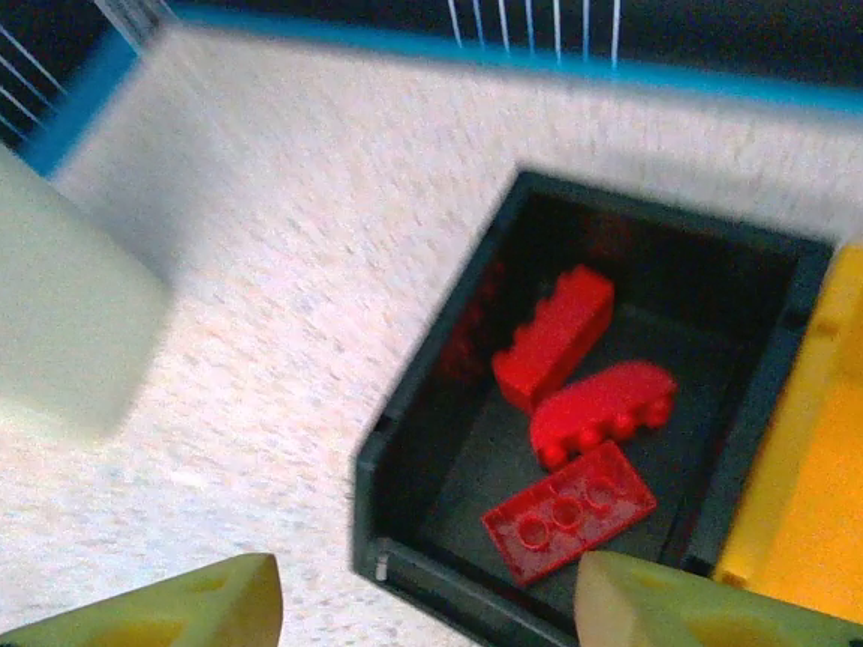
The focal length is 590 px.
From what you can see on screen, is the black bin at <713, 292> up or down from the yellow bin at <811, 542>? Up.
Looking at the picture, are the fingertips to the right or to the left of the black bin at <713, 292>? Left.
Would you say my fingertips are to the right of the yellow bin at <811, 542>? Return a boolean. False
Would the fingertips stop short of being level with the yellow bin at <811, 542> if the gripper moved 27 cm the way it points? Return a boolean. False
